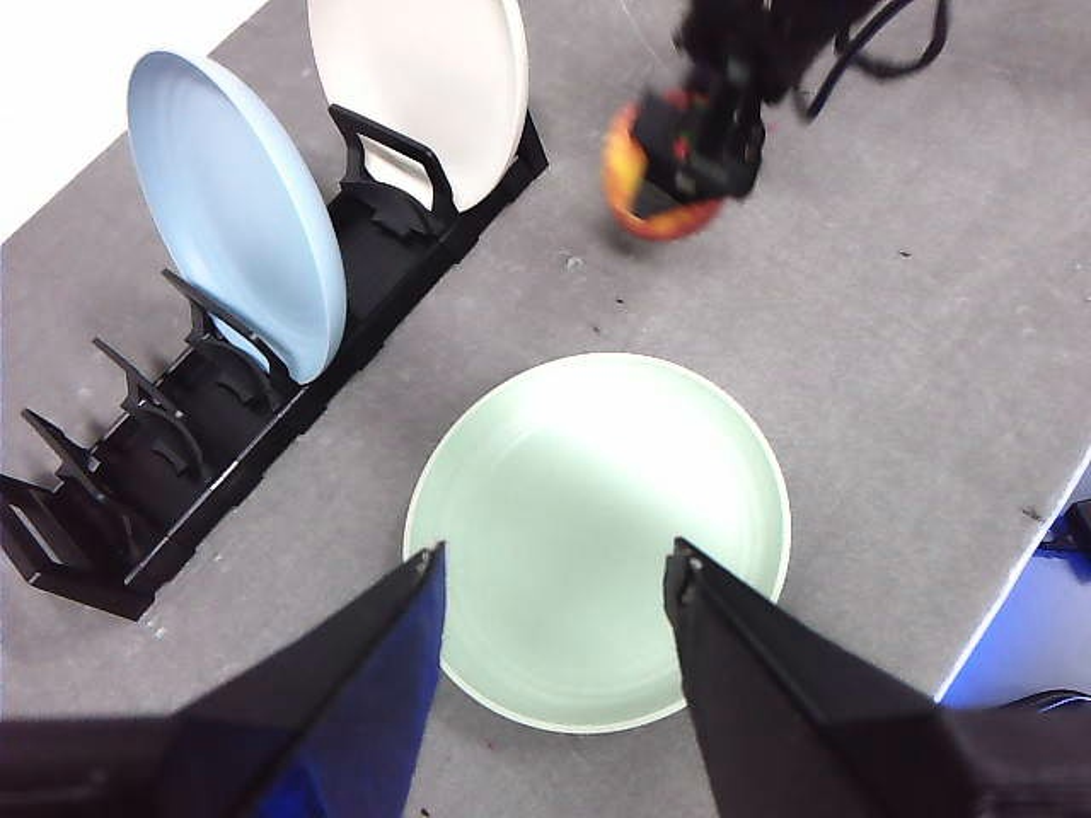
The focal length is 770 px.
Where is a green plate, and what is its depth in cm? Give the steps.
Position in the image: (595, 537)
Edges: (462, 690), (720, 390)
Span in pixels = sqrt((720 - 462)^2 + (690 - 390)^2) = 396 px
True span ≈ 19.9 cm
Depth = focal length * true span / span in pixels = 770 * 19.9 / 396 = 38.7 cm
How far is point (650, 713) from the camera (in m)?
0.358
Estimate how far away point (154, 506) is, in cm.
48.6
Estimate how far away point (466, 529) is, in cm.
43.2
